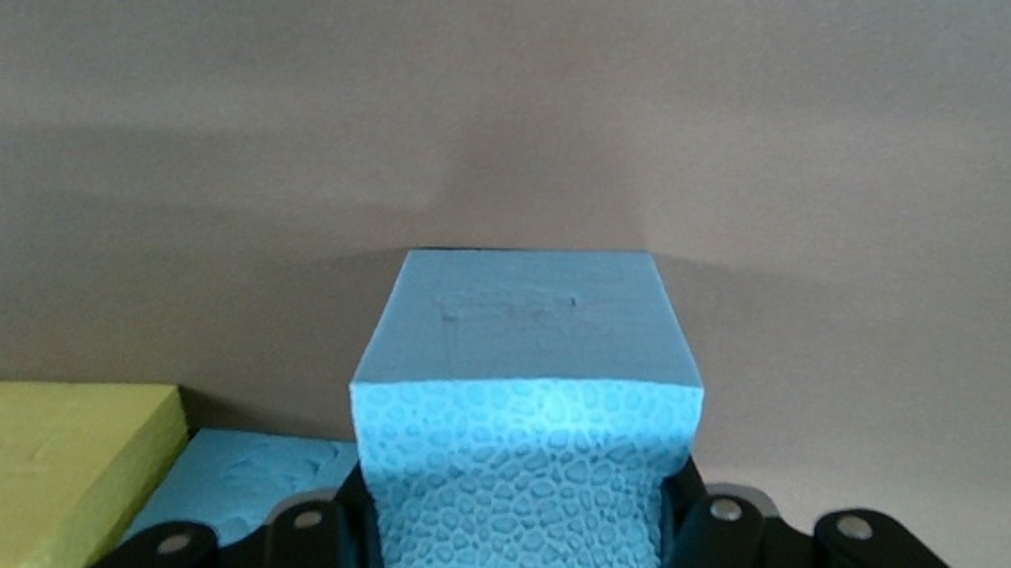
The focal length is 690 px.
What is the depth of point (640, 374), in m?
0.121
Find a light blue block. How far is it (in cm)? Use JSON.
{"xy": [526, 392], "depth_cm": 11.7}
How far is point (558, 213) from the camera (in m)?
0.167
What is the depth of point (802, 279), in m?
0.174
